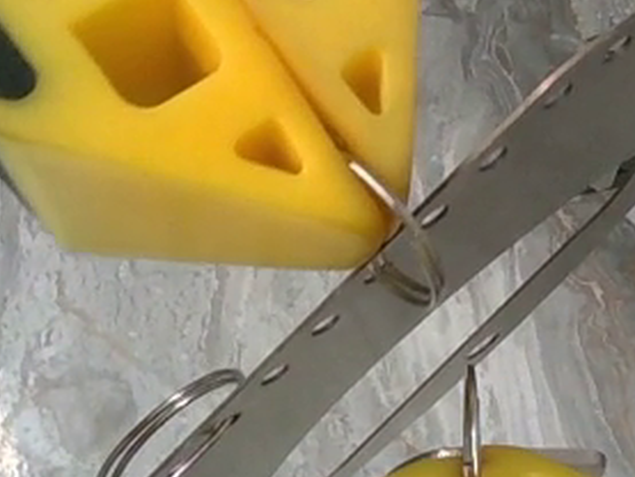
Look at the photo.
which one is more distant point column 487, row 391 or point column 383, row 287 Point column 487, row 391.
Estimate the camera's range to point column 418, row 386. Answer in centimetres. 32.6 centimeters.
point column 328, row 267 further from lens than point column 592, row 308 No.
please estimate depth for point column 512, row 365
Answer in centimetres. 32.6 centimeters.
